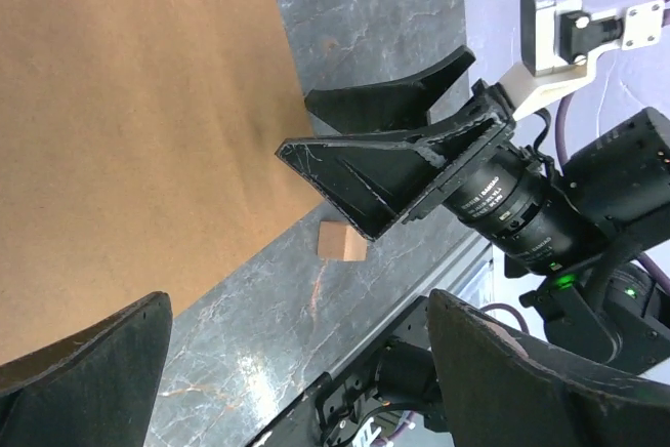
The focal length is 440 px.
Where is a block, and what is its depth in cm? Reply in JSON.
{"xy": [342, 245], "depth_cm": 35.6}
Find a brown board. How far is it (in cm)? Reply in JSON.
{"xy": [77, 121], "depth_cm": 22.2}
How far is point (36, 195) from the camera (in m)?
0.213
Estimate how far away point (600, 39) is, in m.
0.221
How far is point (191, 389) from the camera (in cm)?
29.8
